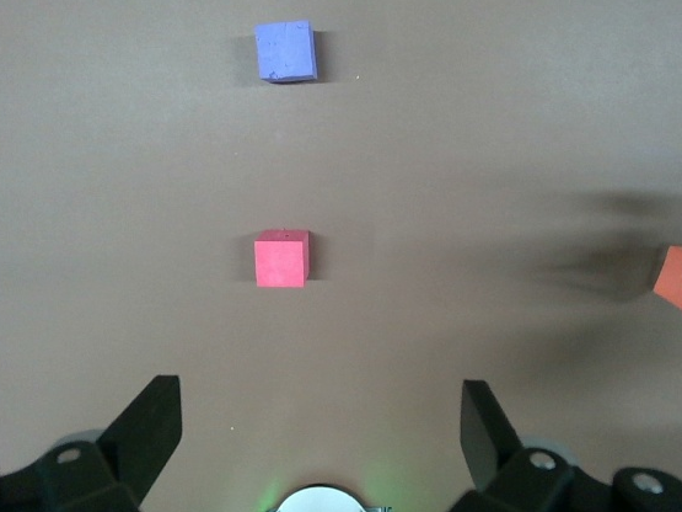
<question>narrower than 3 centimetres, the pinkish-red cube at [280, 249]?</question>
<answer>no</answer>
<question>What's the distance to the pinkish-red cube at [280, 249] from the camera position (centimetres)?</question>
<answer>58.2</answer>
